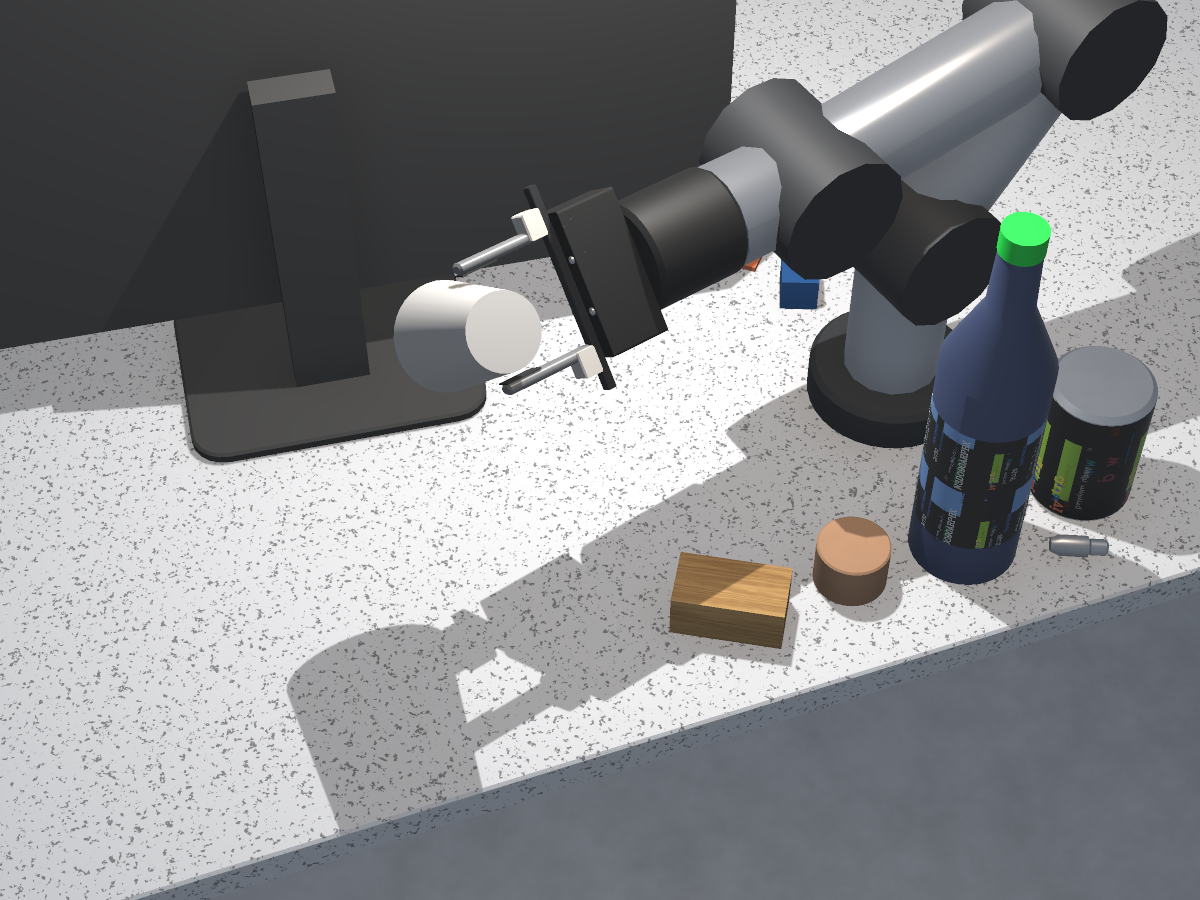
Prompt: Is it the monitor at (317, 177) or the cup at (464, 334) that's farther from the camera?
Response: The monitor.

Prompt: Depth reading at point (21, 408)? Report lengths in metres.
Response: 1.58 m.

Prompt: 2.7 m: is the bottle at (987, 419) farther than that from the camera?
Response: No.

